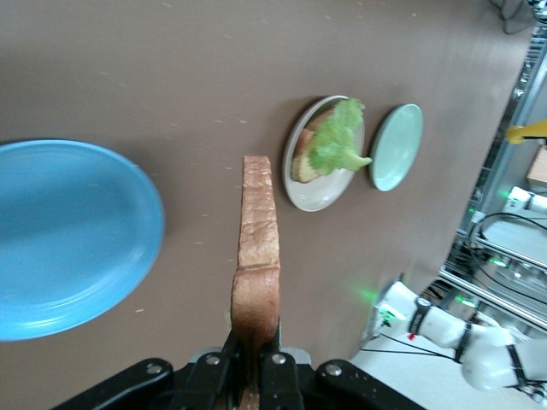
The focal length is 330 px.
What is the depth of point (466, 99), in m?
1.023
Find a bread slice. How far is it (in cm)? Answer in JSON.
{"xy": [255, 288], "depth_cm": 12.3}
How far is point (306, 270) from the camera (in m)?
0.713
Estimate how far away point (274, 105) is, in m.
0.467
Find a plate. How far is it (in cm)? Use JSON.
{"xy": [82, 209], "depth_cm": 32.5}
